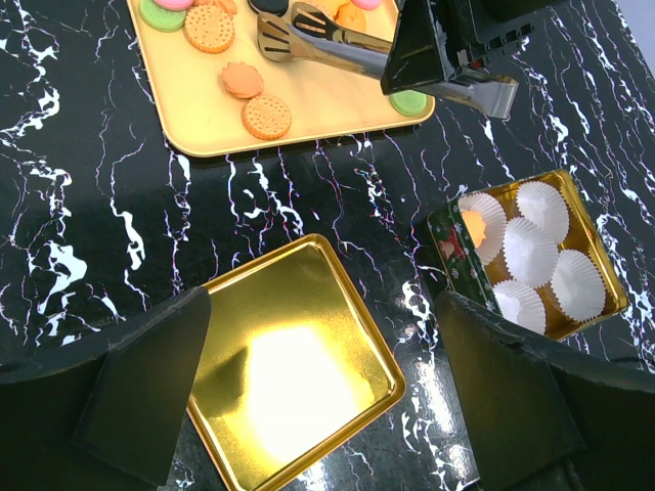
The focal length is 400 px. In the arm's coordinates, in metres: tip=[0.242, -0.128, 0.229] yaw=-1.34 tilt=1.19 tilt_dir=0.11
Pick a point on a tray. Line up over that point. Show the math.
Tray: at (299, 370)
Where the gripper would land: (250, 342)
Error right in the image ≈ 0.045 m
Error up in the image ≈ -0.023 m
Image right, in the arm's axes = (cos(yaw), sin(yaw)) = (cos(-1.34), sin(-1.34)) = (0.229, -0.973)
Image up, in the arm's axes = (-sin(yaw), cos(yaw)) = (0.973, 0.229)
Move = error right · image right + error up · image up = 0.045 · (0.229, -0.973) + (-0.023) · (0.973, 0.229) = (-0.012, -0.049) m
Goal = tip + move = (0.242, -0.128) + (-0.012, -0.049) = (0.230, -0.177) m
Length of the move = √((-0.012)² + (-0.049)²) = 0.050 m
Lined up before the move (within 0.02 m)? 0.050 ≥ 0.02, so no
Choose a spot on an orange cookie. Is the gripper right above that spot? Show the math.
Orange cookie: at (264, 115)
Where the gripper would land: (250, 342)
Error right in the image ≈ -0.003 m
Error up in the image ≈ 0.219 m
Image right, in the arm's axes = (cos(yaw), sin(yaw)) = (cos(-1.34), sin(-1.34)) = (0.229, -0.973)
Image up, in the arm's axes = (-sin(yaw), cos(yaw)) = (0.973, 0.229)
Move = error right · image right + error up · image up = -0.003 · (0.229, -0.973) + 0.219 · (0.973, 0.229) = (0.212, 0.053) m
Goal = tip + move = (0.242, -0.128) + (0.212, 0.053) = (0.454, -0.075) m
Length of the move = √(0.212² + 0.053²) = 0.219 m
Lined up (within 0.02 m)? 0.219 ≥ 0.02, so no
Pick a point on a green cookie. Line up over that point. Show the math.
Green cookie: at (410, 102)
Where the gripper would land: (250, 342)
Error right in the image ≈ 0.164 m
Error up in the image ≈ 0.277 m
Image right, in the arm's axes = (cos(yaw), sin(yaw)) = (cos(-1.34), sin(-1.34)) = (0.229, -0.973)
Image up, in the arm's axes = (-sin(yaw), cos(yaw)) = (0.973, 0.229)
Move = error right · image right + error up · image up = 0.164 · (0.229, -0.973) + 0.277 · (0.973, 0.229) = (0.307, -0.096) m
Goal = tip + move = (0.242, -0.128) + (0.307, -0.096) = (0.549, -0.224) m
Length of the move = √(0.307² + (-0.096)²) = 0.322 m
Lined up before the move (within 0.02 m)? 0.322 ≥ 0.02, so no
